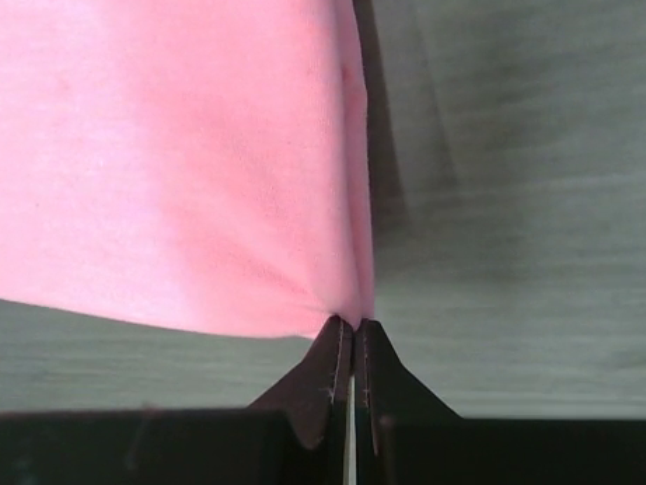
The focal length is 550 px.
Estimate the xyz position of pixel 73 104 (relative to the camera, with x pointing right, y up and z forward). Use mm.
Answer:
(-77, 43, 176)

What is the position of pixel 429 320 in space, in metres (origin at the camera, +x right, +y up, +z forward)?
(0.033, -0.024, 0.169)

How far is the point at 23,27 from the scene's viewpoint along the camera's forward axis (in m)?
0.173

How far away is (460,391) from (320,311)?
5.7cm

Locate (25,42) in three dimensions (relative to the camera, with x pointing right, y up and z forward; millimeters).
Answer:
(-90, 61, 175)

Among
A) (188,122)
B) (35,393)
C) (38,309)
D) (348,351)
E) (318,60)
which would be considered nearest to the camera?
(348,351)

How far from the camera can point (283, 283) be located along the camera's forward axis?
164mm

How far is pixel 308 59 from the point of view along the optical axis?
139mm

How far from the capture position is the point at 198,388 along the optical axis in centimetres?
23.3

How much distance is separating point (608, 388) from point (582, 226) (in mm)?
53

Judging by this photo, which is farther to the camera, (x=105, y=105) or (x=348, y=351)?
(x=105, y=105)

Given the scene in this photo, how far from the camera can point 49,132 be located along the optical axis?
18.5cm

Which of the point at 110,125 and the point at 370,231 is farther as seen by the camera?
the point at 110,125

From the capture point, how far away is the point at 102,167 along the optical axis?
18.1 cm

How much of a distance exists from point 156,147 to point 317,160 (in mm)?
54

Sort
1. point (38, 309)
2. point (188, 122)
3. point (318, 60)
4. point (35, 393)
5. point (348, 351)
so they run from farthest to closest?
point (35, 393) > point (38, 309) > point (188, 122) > point (318, 60) > point (348, 351)

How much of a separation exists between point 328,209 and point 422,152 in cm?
2.9

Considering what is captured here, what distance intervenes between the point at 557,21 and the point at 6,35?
0.161 metres

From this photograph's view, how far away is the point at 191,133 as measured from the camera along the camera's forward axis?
16.2 centimetres

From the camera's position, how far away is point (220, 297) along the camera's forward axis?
178 millimetres

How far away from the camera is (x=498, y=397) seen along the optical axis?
0.171 metres

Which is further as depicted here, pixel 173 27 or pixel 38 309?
pixel 38 309

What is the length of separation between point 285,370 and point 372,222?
0.249 ft
